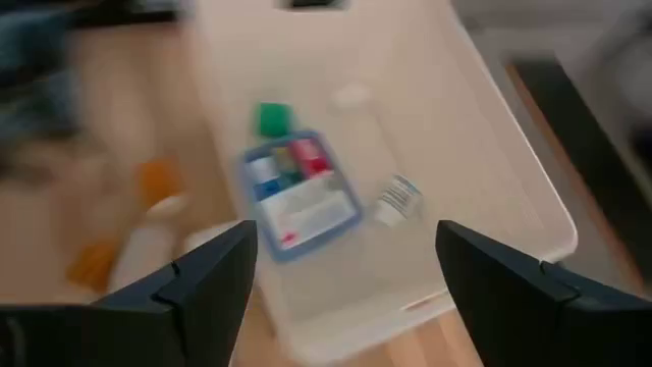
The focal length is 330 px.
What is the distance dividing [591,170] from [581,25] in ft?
4.302

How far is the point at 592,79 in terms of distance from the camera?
2.271 meters

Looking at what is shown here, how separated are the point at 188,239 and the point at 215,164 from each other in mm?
112

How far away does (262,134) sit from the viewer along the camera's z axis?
1.612ft

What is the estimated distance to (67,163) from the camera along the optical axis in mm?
425

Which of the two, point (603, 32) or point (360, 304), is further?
point (603, 32)

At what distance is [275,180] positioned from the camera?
1.419ft

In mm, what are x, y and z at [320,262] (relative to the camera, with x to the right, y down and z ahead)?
(-9, 107, 456)

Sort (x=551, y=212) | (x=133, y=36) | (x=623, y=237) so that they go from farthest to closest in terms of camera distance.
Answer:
(x=623, y=237)
(x=133, y=36)
(x=551, y=212)

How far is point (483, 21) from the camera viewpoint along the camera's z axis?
220.8cm

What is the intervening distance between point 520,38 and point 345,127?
230.3 centimetres

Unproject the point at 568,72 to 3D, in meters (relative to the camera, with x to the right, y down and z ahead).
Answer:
(1.639, -0.755, 2.225)

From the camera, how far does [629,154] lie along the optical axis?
2.051 metres

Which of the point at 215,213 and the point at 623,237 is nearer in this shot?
the point at 215,213

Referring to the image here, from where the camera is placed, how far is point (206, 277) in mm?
68

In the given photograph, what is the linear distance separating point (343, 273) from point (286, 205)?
126mm

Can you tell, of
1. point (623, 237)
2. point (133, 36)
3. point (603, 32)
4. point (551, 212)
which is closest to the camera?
point (551, 212)

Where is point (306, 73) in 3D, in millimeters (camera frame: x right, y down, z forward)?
(-32, -170, 512)

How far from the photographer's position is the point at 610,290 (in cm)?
6.3

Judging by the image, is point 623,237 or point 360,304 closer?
point 360,304

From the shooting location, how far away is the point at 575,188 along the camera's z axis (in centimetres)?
183.4

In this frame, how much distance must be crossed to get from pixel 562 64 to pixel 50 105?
2775 mm

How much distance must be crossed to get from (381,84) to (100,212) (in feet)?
1.438
